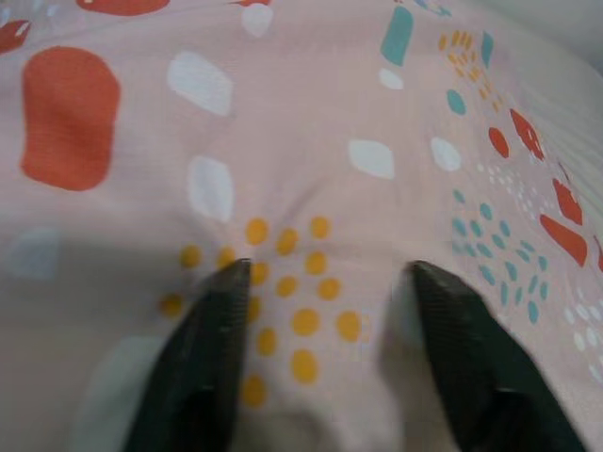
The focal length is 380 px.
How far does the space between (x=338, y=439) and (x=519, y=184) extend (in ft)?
0.478

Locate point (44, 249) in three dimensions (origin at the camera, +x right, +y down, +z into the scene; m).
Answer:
(-0.058, 0.006, 0.086)

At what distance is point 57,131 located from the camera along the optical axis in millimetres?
95

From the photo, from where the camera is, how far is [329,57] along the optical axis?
0.147m

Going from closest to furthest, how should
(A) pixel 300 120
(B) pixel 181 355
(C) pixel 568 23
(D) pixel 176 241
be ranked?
(B) pixel 181 355
(D) pixel 176 241
(A) pixel 300 120
(C) pixel 568 23

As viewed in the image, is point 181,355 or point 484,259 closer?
point 181,355

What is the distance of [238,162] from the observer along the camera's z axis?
120 mm

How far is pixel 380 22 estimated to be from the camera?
0.551 feet

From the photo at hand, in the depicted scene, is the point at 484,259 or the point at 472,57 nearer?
the point at 484,259

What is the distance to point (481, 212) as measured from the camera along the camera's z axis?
147mm

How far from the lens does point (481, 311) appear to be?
83mm

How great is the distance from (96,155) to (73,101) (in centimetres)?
1.8

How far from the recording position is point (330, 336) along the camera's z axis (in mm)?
100

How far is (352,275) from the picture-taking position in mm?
111

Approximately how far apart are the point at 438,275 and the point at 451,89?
0.114m

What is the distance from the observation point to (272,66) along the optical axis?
0.130 metres

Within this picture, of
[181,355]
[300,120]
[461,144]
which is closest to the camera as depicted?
[181,355]

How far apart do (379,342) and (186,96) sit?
0.299ft

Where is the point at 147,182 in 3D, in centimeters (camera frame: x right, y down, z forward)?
(-4.0, -1.0, 9.9)

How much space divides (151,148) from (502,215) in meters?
0.137

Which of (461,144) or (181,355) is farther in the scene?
(461,144)

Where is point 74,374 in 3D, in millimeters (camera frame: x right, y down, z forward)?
(-50, 33, 83)

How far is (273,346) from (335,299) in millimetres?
21
